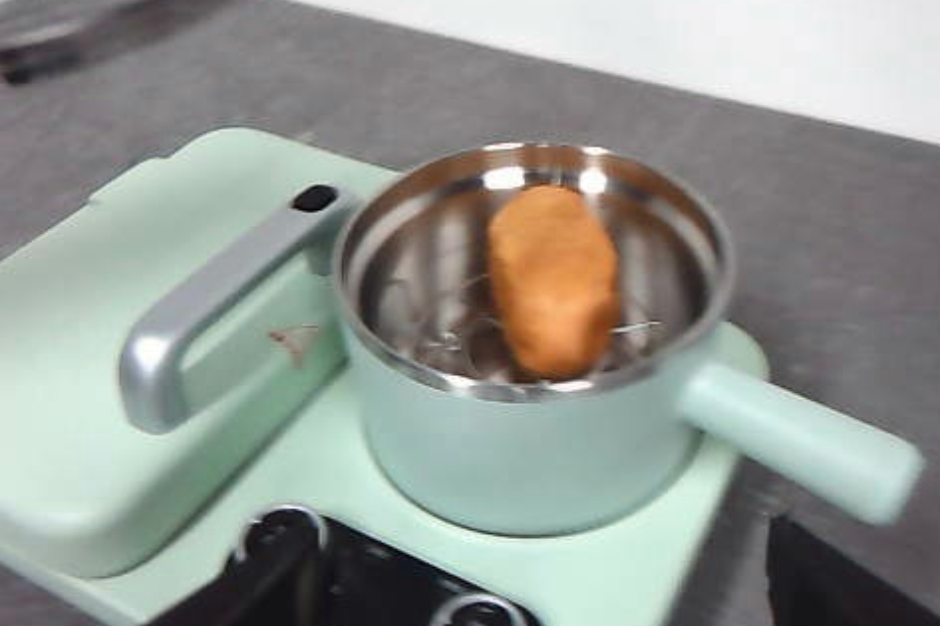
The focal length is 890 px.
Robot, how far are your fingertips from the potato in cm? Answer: 22.9cm, roughly.
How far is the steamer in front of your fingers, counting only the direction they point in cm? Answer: The steamer: 16.8cm.
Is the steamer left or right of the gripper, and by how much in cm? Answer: About 0.6cm left, I think.
